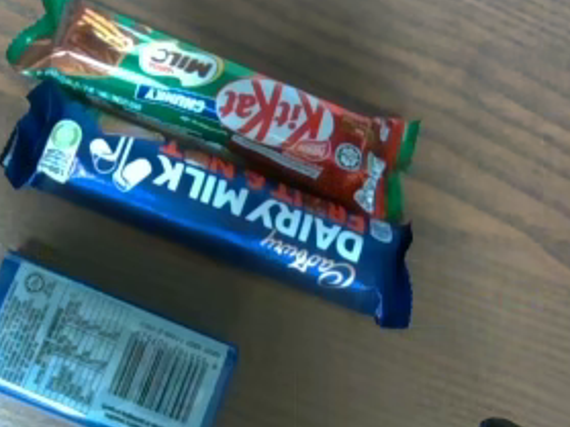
The camera is separated from the spot at [444, 90] by 273 mm.
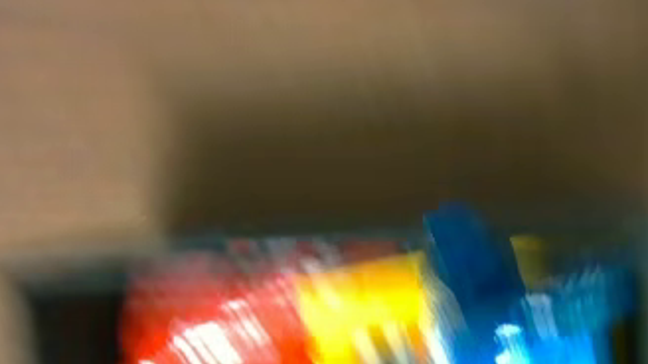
The camera is separated from the spot at [105, 190] by 295 mm.
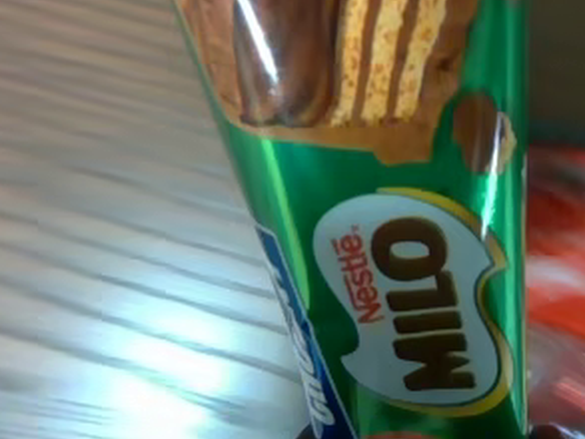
The camera is separated from the spot at [378, 6] by 53 mm.
